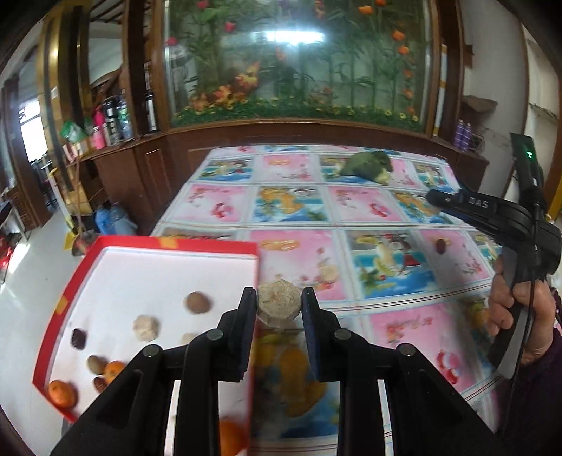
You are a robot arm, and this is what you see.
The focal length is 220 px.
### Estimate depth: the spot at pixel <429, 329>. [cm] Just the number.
19.6

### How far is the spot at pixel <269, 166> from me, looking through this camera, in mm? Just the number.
525

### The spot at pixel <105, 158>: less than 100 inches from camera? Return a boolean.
True

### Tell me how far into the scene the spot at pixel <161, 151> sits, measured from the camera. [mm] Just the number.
1227

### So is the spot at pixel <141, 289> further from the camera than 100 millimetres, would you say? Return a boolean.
True

